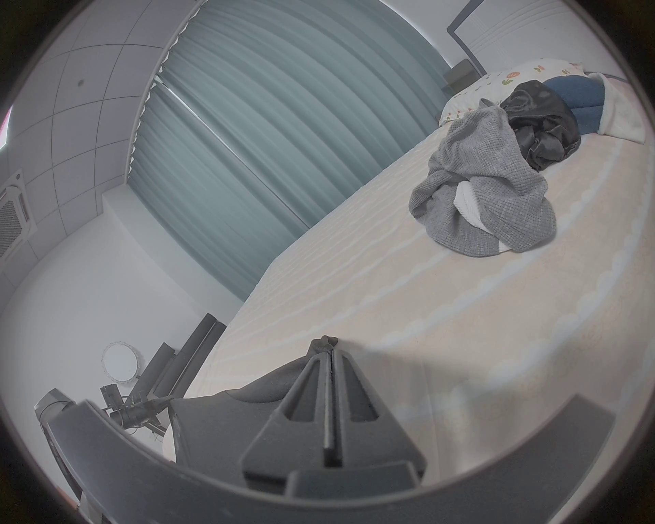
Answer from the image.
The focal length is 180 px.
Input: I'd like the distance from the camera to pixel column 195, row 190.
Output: Close to 1510 mm.
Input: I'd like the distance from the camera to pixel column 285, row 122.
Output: Close to 1092 mm.
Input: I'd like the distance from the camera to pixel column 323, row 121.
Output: Close to 1062 mm.
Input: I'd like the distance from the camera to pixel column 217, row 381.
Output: Close to 433 mm.
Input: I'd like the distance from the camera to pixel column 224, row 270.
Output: Close to 2122 mm.
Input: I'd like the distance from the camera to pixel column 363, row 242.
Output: Close to 409 mm.
